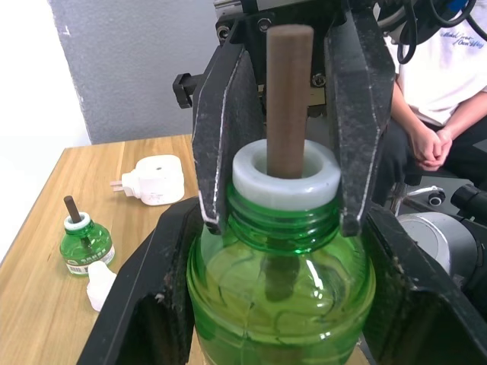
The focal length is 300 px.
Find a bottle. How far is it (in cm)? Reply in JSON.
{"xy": [271, 250], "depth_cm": 6.0}
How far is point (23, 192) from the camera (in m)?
0.34
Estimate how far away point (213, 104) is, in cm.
6.9
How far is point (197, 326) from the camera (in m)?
0.07
